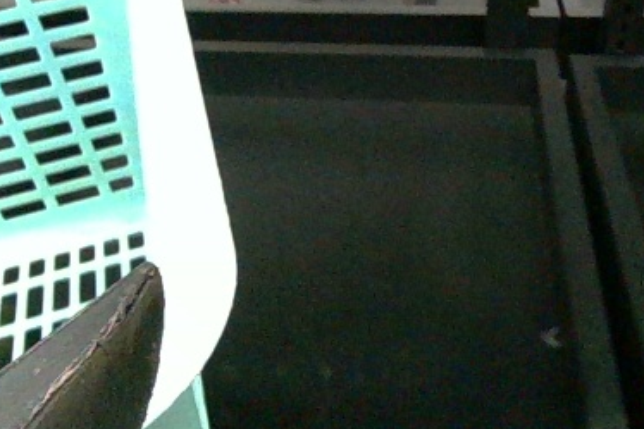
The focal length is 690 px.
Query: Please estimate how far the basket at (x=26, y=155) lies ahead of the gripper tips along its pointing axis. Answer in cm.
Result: 24 centimetres
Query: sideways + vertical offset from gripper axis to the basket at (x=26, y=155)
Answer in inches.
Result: left: 8 inches, then down: 5 inches
